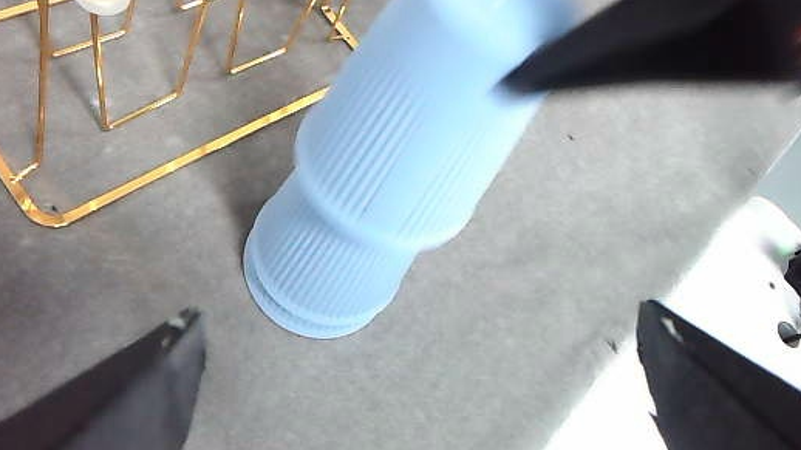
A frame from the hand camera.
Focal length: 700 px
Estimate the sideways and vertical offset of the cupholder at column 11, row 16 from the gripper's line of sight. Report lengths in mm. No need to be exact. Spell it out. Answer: left by two hundred twenty-nine millimetres, up by seven millimetres
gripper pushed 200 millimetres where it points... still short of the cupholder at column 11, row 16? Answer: yep
